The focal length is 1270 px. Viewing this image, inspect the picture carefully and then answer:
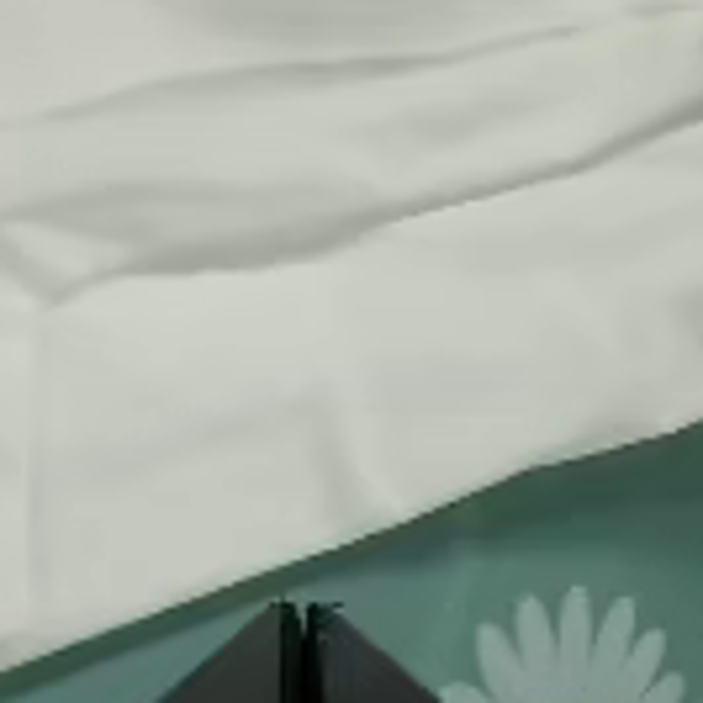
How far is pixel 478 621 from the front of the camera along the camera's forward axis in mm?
392

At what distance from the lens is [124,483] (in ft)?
1.079

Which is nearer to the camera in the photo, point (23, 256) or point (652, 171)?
point (23, 256)

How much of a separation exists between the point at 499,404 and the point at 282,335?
0.083 m

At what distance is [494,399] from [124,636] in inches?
5.80

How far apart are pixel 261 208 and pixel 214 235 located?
18mm

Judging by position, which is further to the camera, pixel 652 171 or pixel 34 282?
pixel 652 171

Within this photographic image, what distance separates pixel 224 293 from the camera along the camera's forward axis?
13.97 inches

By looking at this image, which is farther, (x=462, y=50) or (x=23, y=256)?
(x=462, y=50)

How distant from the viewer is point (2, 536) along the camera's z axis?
0.307 m

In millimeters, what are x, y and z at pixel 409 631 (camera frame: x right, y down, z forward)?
(17, 84, 376)

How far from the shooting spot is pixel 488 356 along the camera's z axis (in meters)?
0.409

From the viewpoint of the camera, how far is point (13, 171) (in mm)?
323

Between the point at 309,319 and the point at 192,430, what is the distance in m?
0.051

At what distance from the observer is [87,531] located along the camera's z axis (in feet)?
1.051

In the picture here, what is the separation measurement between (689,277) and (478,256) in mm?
96

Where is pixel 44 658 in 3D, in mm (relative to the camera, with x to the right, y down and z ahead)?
(-76, 76, 309)

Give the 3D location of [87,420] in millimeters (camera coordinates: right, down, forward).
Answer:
(-68, 18, 325)

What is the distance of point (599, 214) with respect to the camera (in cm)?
44.7

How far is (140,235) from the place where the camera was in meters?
0.342
